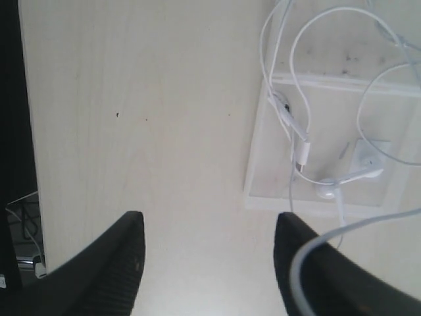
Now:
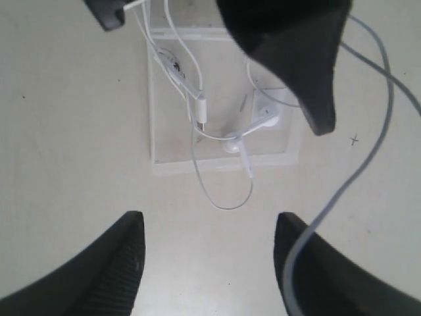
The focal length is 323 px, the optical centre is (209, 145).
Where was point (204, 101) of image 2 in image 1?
[309, 144]
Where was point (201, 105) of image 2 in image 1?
[305, 147]
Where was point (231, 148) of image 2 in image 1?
[325, 193]
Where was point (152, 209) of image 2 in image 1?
[236, 239]
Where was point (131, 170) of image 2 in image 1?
[224, 199]
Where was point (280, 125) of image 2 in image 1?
[379, 178]
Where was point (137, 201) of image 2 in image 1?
[223, 229]
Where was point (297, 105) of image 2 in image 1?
[403, 161]
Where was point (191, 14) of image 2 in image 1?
[310, 62]
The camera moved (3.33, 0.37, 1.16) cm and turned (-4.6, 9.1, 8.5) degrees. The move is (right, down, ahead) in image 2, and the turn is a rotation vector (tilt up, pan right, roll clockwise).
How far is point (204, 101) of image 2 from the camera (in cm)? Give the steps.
In image 1: (309, 144)
Lens distortion: small
Corrected for the turn = (309, 144) rotated by (4.6, -9.1, -8.5) degrees = (252, 108)
Shift in x = 252 - 204 = 48 px
Pixels from centre = 252 - 209 = 43 px
Depth = (focal length × move right - pixels from centre × move ahead) / shift = (323 × 3.33 - 43 × 1.16) / 48 = (1075.59 - 49.88) / 48 = 1025.71 / 48 = 21.4 cm
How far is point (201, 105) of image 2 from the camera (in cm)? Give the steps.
In image 1: (305, 147)
Lens distortion: small
Corrected for the turn = (305, 147) rotated by (4.6, -9.1, -8.5) degrees = (249, 111)
Shift in x = 249 - 201 = 48 px
Pixels from centre = 249 - 209 = 40 px
Depth = (focal length × move right - pixels from centre × move ahead) / shift = (323 × 3.33 - 40 × 1.16) / 48 = (1075.59 - 46.4) / 48 = 1029.19 / 48 = 21.4 cm
